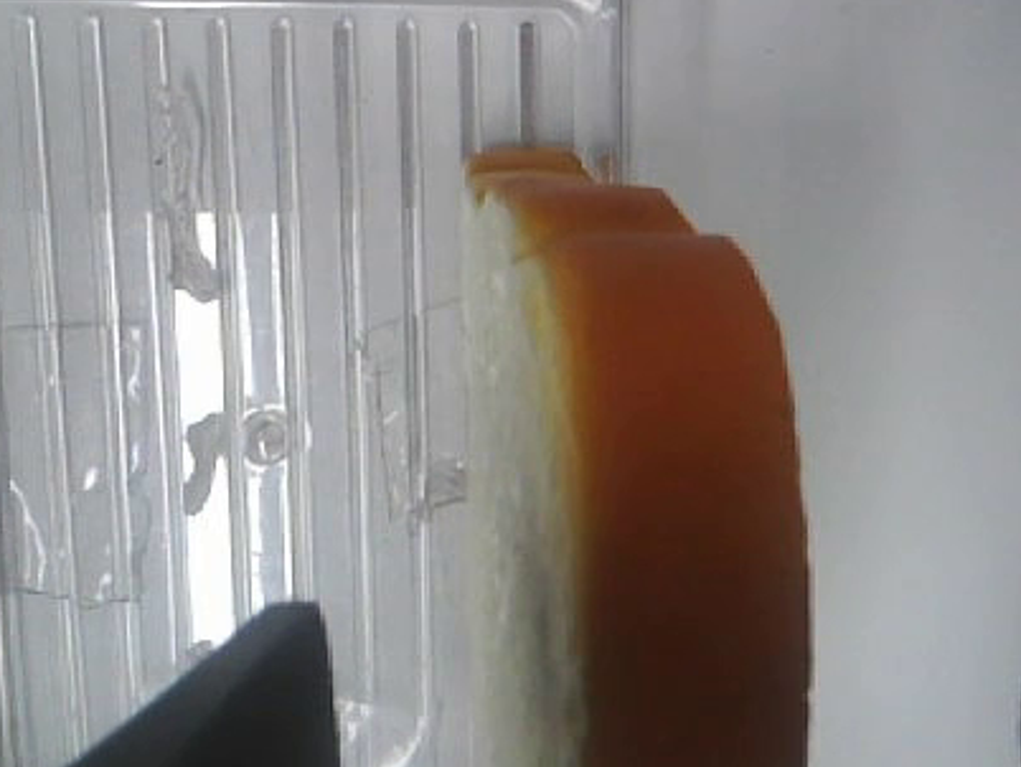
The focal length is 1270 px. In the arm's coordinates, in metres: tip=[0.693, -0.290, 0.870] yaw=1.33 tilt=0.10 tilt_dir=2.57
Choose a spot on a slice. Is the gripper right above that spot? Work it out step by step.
Slice: at (638, 516)
Where the gripper would land: (659, 674)
Gap right in the picture: about -0.002 m
Gap up in the picture: about 0.018 m
Picture right, in the arm's axes = (cos(yaw), sin(yaw)) = (cos(1.33), sin(1.33)) = (0.238, 0.971)
Picture up, in the arm's axes = (-sin(yaw), cos(yaw)) = (-0.971, 0.238)
Move = gap right * picture right + gap up * picture up = -0.002 * (0.238, 0.971) + 0.018 * (-0.971, 0.238) = (-0.018, 0.002) m
Goal = tip + move = (0.693, -0.290) + (-0.018, 0.002) = (0.675, -0.288) m
Length of the move = sqrt((-0.018)^2 + 0.002^2) = 0.018 m
Lined up (within 0.02 m)? 0.018 < 0.02, so yes
